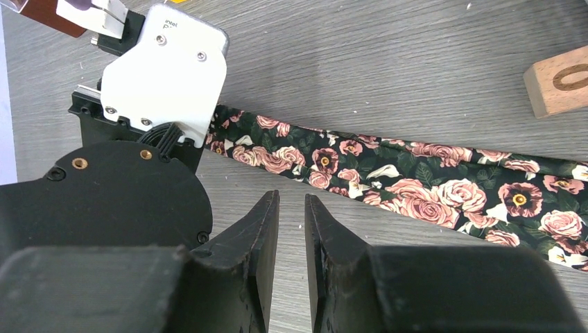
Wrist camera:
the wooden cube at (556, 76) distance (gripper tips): 16 centimetres
